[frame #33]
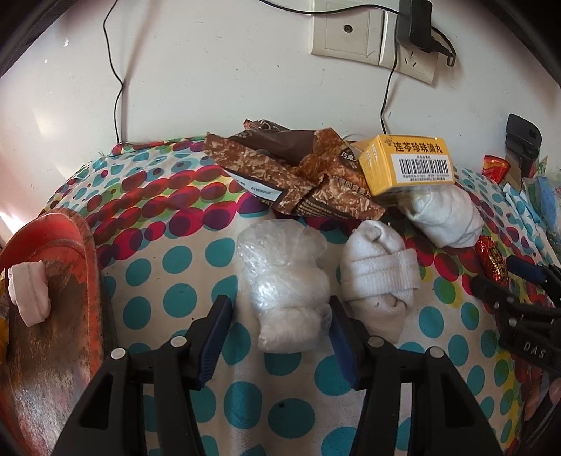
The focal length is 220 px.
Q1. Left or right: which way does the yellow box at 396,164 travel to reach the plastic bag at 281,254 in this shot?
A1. left

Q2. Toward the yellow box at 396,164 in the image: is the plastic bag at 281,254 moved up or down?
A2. up

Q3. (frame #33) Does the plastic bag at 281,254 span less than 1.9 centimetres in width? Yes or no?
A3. No

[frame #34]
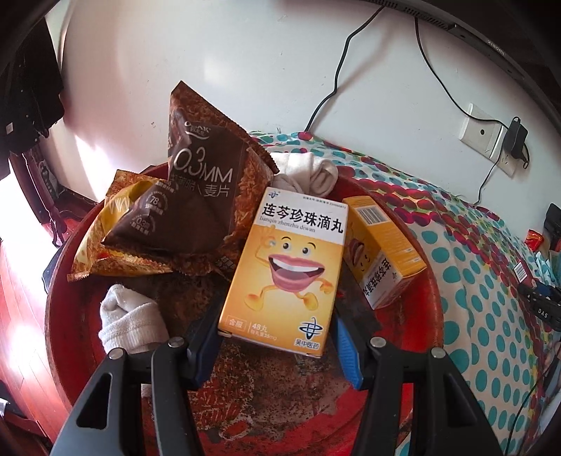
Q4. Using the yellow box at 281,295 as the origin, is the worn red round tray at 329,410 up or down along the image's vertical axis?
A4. down

